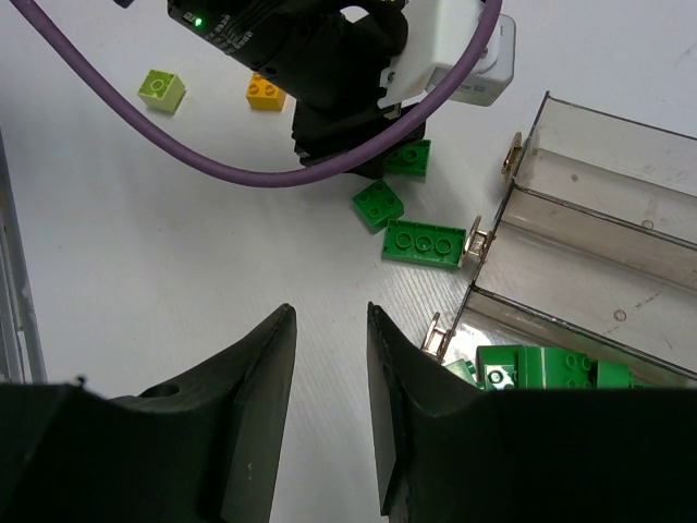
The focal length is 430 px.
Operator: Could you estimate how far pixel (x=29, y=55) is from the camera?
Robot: 487 millimetres
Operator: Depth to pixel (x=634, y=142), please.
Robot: 313 millimetres
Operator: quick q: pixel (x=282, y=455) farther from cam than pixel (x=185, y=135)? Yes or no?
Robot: no
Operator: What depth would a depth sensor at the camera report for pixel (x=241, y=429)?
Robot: 76 millimetres
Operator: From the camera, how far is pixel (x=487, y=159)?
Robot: 370 millimetres
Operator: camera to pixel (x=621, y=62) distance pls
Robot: 380 millimetres
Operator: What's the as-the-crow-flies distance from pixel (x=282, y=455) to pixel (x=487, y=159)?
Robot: 295 millimetres
